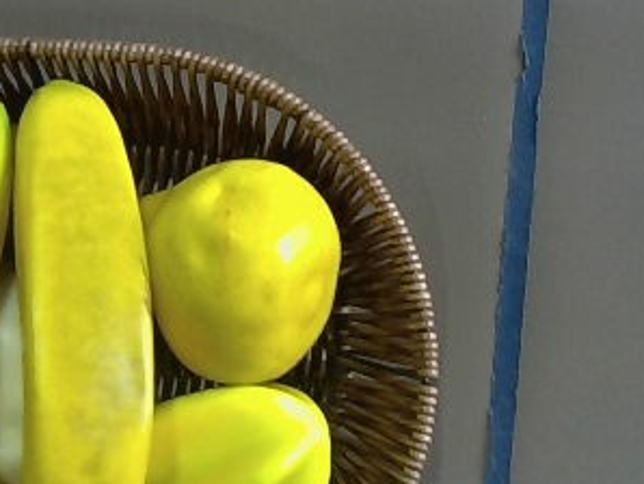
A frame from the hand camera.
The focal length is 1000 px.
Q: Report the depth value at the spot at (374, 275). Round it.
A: about 37cm
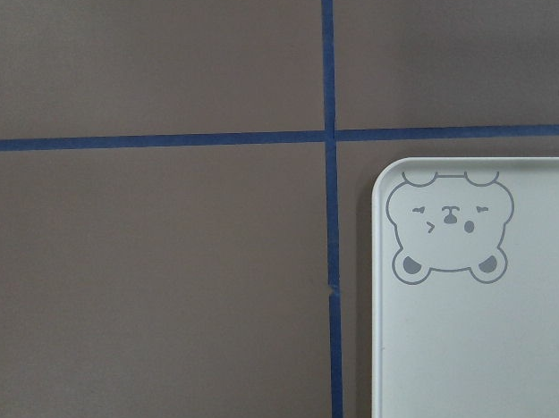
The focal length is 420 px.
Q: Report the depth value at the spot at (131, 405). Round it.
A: about 36cm
